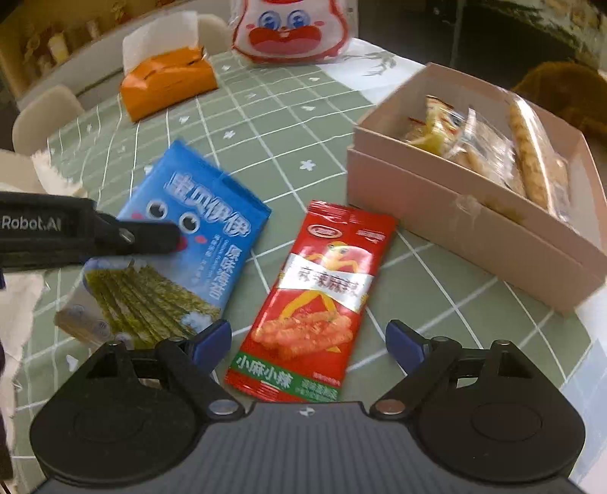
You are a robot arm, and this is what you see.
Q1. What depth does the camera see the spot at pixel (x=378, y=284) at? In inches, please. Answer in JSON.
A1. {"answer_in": 7.0}

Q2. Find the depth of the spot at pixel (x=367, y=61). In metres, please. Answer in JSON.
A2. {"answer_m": 0.397}

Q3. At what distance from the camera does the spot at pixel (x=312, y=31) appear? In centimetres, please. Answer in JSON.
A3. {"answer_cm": 35.9}

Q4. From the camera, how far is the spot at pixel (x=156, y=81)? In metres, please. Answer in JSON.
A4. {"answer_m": 0.329}

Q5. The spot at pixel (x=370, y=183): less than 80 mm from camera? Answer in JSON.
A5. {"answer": false}

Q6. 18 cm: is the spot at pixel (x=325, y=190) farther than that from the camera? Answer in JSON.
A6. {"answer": true}

